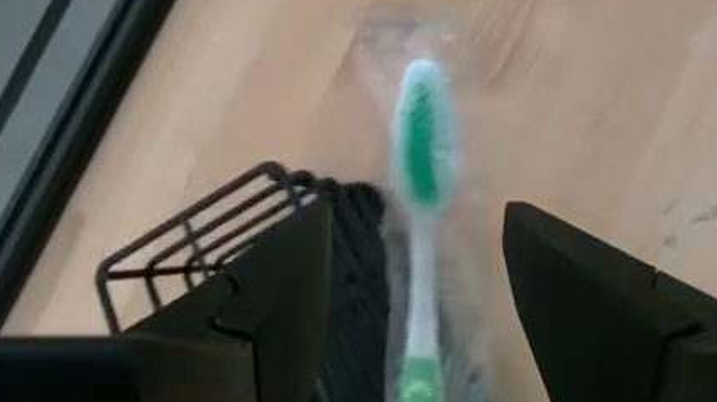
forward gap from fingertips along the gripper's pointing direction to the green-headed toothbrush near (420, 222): 11.6 centimetres.
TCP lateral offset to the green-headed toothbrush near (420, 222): 1.4 centimetres right.
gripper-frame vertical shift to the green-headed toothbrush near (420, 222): 6.7 centimetres down.
